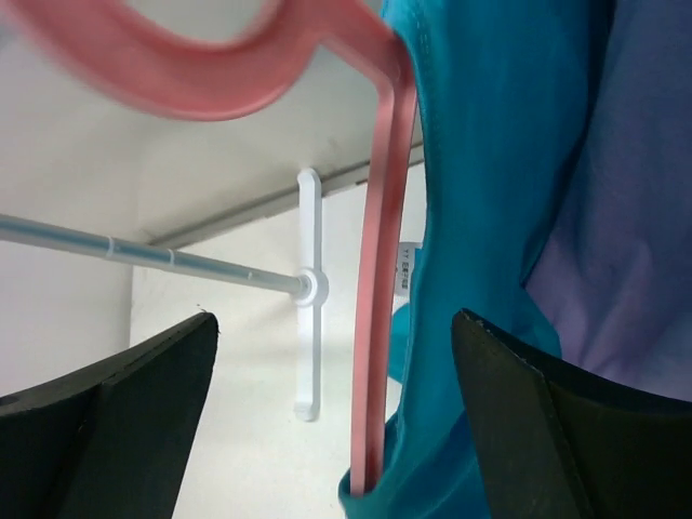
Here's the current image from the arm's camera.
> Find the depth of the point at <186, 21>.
I'd say 38.5cm.
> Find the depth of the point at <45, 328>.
I'd say 81.8cm.
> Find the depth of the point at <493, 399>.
I'd say 10.7cm.
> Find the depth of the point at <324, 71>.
I'd say 46.2cm.
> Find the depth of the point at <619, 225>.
I'd say 31.6cm.
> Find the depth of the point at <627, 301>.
I'd say 34.1cm.
